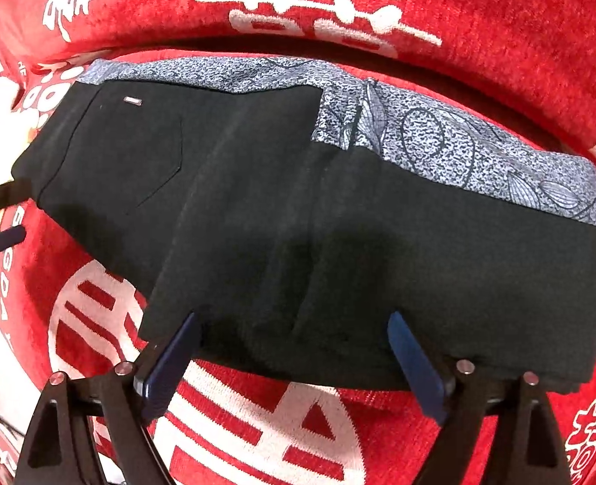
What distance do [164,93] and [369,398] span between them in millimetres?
276

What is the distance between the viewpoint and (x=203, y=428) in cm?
15.0

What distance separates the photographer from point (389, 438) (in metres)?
0.133

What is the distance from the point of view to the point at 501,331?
0.112 meters

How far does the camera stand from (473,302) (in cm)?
11.9

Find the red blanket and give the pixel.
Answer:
(513, 14)

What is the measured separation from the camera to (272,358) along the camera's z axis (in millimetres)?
131

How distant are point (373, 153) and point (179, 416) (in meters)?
0.227

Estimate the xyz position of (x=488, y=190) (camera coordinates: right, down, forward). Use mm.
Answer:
(117, -32, 129)

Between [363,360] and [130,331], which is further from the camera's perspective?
[130,331]

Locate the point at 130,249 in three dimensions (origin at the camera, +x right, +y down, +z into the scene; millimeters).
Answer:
(-117, 5, 159)

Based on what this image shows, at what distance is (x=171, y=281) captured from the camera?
0.140m

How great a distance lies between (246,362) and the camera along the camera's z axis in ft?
0.439

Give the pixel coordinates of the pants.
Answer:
(341, 229)

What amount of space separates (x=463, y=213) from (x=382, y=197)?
0.052 m

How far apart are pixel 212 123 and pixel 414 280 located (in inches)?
6.32

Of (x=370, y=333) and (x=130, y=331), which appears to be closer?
(x=370, y=333)

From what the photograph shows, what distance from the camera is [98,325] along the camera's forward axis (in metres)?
0.178
